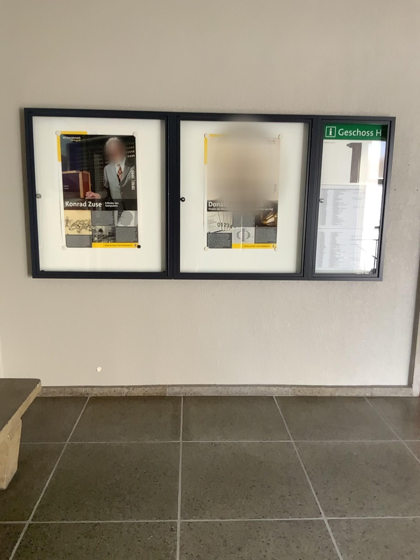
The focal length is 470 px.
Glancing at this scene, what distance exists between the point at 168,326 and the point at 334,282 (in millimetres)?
1248

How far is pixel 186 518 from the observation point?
2141 mm

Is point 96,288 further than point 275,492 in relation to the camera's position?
Yes

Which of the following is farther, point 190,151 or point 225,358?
point 225,358

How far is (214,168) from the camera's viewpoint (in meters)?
3.20

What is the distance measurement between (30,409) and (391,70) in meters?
3.35

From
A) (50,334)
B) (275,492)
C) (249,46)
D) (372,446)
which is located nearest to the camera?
(275,492)

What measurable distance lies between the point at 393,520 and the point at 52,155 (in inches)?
114

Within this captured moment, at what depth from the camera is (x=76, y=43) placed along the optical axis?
302 centimetres

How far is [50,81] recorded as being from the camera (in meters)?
3.06

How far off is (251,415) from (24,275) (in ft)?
6.05

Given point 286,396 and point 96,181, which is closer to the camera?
point 96,181

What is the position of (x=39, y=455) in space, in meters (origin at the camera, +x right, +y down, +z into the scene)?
(-0.96, 0.99, 2.62)

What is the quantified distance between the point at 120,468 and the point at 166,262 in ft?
4.57

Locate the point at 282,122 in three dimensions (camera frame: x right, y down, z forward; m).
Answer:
(0.48, -1.06, 3.17)

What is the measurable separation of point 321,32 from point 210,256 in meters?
1.65

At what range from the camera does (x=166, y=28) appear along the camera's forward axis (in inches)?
119

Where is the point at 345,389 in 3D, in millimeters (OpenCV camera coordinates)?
(1014, 836, 3518)

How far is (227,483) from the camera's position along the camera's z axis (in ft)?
7.87

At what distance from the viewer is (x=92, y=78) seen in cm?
307

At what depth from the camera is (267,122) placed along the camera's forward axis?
3170mm

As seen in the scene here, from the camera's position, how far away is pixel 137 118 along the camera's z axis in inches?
123

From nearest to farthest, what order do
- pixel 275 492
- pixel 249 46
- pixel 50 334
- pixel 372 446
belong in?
pixel 275 492 → pixel 372 446 → pixel 249 46 → pixel 50 334
